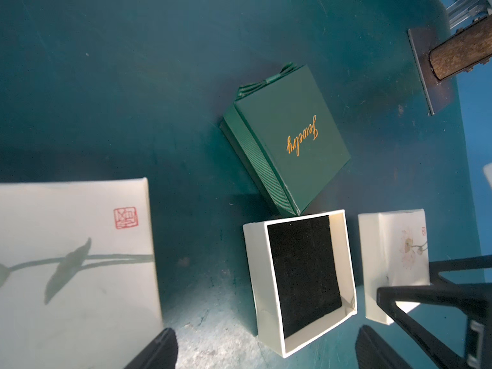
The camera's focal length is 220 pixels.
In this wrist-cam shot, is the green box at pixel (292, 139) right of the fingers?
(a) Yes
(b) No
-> a
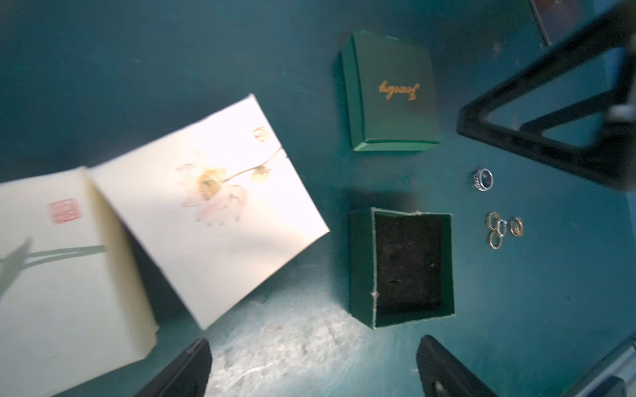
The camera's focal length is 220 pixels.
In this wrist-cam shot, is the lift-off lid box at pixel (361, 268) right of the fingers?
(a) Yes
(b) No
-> a
